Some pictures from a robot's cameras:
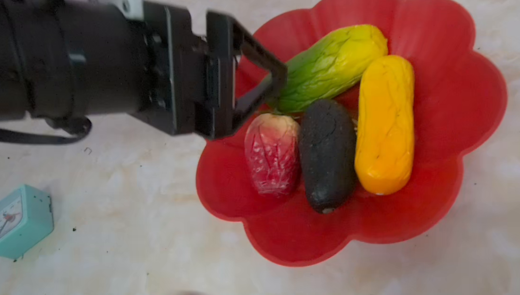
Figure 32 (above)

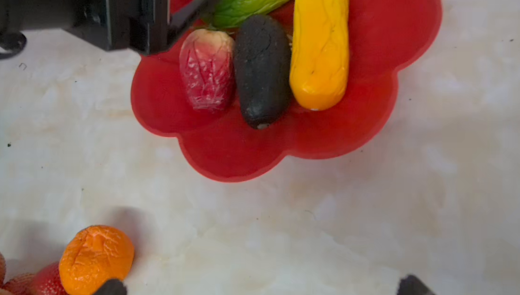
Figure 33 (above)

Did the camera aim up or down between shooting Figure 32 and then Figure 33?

Down.

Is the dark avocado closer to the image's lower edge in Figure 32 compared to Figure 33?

Yes.

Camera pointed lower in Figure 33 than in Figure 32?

Yes.

